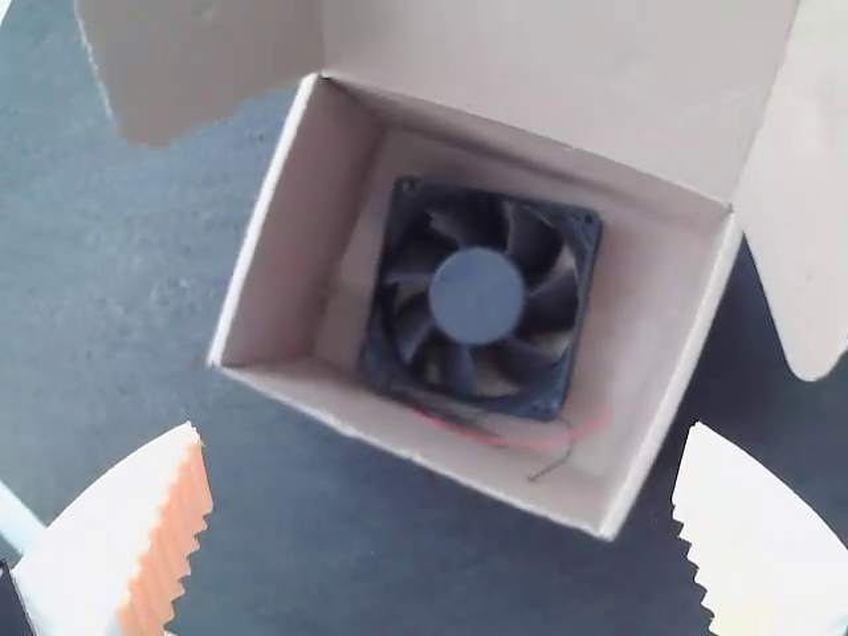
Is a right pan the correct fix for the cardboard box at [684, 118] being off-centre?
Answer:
yes
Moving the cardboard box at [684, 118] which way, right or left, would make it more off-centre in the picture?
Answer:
right
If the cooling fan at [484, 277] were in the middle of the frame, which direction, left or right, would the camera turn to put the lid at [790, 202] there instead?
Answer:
right
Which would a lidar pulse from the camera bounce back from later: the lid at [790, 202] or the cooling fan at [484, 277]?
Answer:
the cooling fan
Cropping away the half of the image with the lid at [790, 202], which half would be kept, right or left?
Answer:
left
